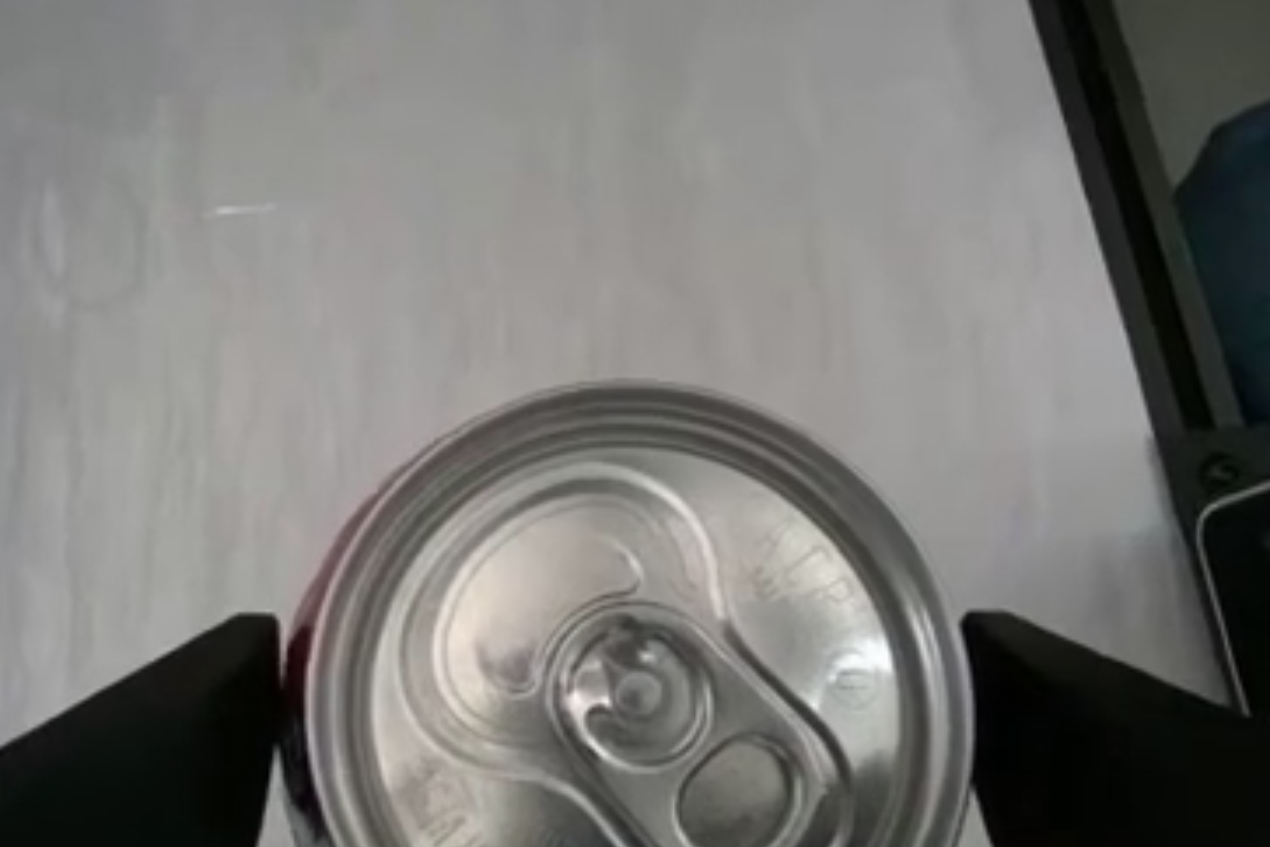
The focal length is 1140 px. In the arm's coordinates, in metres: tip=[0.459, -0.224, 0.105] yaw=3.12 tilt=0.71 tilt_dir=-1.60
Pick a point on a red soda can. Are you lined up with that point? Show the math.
Red soda can: pixel (628, 740)
Spot straight below the gripper: (605, 660)
Offset right in the image ~ 0.000 m
Offset up in the image ~ -0.009 m
Image right, in the arm's axes = (cos(yaw), sin(yaw)) = (cos(3.12), sin(3.12)) = (-1.000, 0.022)
Image up, in the arm's axes = (-sin(yaw), cos(yaw)) = (-0.022, -1.000)
Move = offset right * image right + offset up * image up = 0.000 * (-1.000, 0.022) + (-0.009) * (-0.022, -1.000) = (0.000, 0.009) m
Target = tip + move = (0.459, -0.224) + (0.000, 0.009) = (0.459, -0.215) m
Distance to move = sqrt(0.000**2 + 0.009**2) = 0.009 m
Lined up (within 0.02 m)? 0.009 < 0.02, so yes
